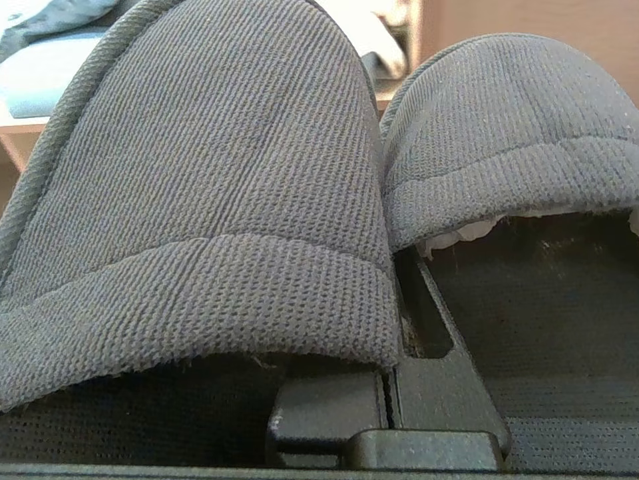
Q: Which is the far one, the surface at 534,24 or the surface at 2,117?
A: surface at 534,24
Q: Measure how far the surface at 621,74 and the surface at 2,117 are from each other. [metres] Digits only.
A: 1.529
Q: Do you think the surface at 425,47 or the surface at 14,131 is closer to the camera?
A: surface at 425,47
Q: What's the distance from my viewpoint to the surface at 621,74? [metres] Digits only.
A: 1.197
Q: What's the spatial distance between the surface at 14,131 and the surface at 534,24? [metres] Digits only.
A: 1.234
